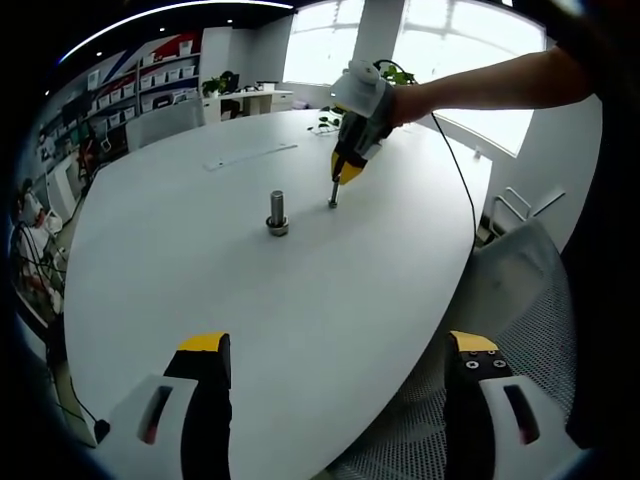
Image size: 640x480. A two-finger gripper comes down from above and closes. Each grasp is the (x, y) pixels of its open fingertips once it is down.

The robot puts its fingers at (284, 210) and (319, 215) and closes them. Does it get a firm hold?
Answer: No

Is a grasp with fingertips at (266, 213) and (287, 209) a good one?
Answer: Yes

